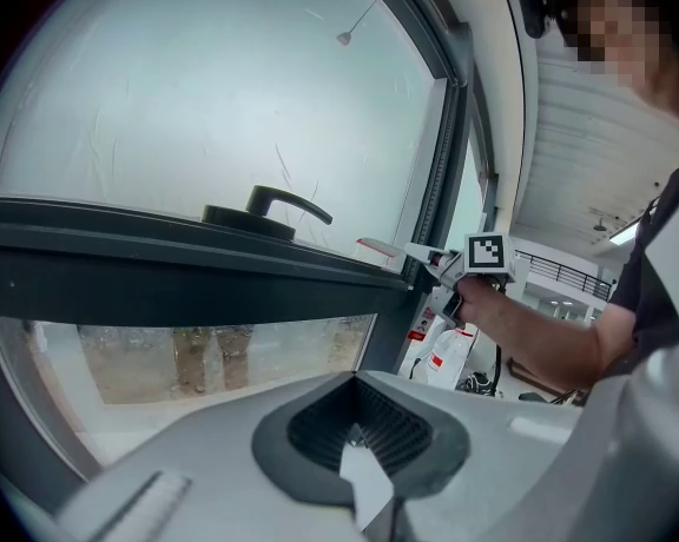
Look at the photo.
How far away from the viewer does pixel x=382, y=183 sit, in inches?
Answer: Looks like 15.8 inches.
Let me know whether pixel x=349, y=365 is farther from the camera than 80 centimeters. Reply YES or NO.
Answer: NO
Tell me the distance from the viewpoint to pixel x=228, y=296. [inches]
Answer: Looks like 7.1 inches.
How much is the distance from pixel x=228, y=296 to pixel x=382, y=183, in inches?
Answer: It's about 15.6 inches.
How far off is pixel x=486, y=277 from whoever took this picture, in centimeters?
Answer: Pixel x=486, y=277 sits about 24.0 centimeters away.
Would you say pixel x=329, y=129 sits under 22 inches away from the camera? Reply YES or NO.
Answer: YES
